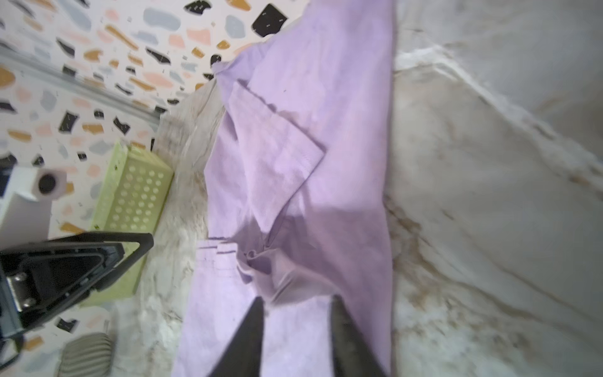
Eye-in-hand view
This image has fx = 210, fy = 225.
Could you estimate how far the point at (x=141, y=141) is from the camera in cm? Answer in JSON.
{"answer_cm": 64.0}
What's the spatial distance between the point at (x=272, y=200) and the point at (x=181, y=300) in cm? Answer in JSON.
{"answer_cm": 22.7}
If you measured straight from the point at (x=475, y=363) to the point at (x=205, y=219) with a ruler, what would you get in cm? Answer in JSON.
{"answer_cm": 29.4}
Please determine whether the point at (x=475, y=363) is closer to the camera than the point at (x=181, y=358). Answer in JSON.
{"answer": true}
